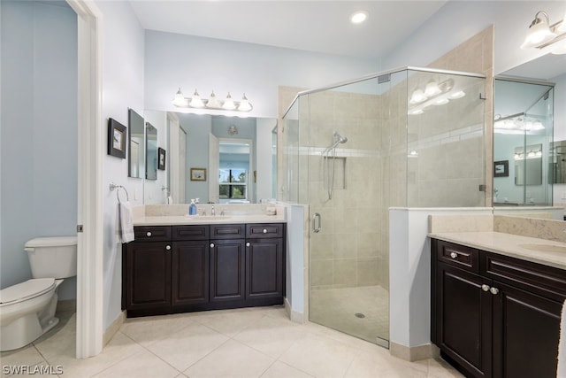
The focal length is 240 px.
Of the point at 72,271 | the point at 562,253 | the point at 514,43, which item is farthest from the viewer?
the point at 72,271

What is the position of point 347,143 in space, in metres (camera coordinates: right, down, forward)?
(0.76, -0.54, 2.88)

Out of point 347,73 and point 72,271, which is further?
point 347,73

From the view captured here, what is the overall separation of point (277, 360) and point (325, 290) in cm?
121

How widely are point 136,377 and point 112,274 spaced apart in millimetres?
849

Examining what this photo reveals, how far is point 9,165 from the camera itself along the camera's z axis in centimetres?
225

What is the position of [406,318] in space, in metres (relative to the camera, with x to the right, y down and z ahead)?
(0.89, 0.93, 1.75)

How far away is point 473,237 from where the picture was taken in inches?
65.0

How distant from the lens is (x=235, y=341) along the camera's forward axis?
1938mm

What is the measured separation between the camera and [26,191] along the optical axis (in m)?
2.31

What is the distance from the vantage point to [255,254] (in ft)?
8.13

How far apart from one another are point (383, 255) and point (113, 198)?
267 centimetres

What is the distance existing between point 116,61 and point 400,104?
2.51 m

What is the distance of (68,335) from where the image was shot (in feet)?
6.61

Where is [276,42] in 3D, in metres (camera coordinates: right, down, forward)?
(-0.08, -1.79, 2.97)

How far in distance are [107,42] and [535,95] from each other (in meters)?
3.20

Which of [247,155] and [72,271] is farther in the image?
[247,155]

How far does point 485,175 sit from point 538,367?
1.35 meters

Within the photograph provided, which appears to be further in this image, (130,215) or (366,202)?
(366,202)

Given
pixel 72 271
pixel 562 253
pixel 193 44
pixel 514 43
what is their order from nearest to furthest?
1. pixel 562 253
2. pixel 514 43
3. pixel 72 271
4. pixel 193 44

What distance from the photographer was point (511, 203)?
1.85 meters

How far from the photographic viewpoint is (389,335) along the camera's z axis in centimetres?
184

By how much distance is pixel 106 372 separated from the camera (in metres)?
1.59
